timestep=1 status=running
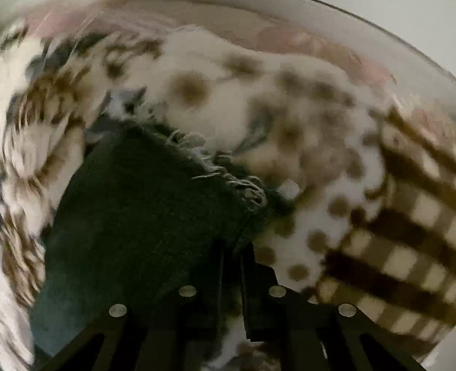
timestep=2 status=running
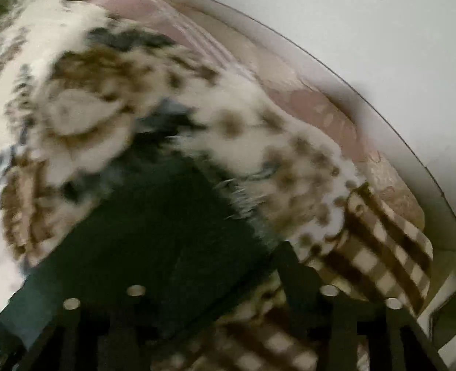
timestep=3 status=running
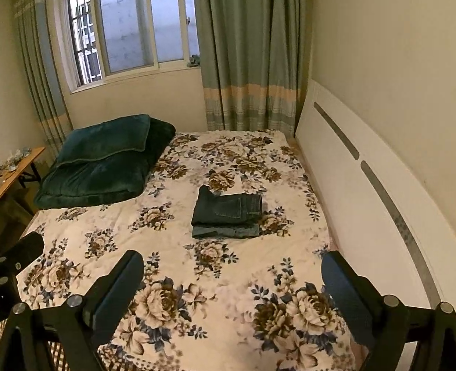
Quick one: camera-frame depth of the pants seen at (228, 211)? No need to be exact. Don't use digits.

thirty-nine inches

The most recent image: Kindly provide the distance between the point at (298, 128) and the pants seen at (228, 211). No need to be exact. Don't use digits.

forty-two inches

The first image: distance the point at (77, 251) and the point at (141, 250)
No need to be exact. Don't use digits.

two inches

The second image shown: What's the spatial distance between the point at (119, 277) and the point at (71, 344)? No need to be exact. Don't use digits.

two inches

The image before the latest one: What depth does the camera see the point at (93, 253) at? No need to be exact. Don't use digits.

three inches

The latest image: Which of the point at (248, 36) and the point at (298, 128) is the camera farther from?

the point at (298, 128)

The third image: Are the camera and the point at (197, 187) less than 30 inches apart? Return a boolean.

false

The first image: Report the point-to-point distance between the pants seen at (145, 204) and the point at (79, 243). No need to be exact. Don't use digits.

two inches

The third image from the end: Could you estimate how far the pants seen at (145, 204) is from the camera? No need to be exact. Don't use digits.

five inches

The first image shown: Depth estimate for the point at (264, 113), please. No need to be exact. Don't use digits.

five inches

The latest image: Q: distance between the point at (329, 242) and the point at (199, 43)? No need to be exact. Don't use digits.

sixty inches

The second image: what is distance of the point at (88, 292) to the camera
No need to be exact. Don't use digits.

three inches

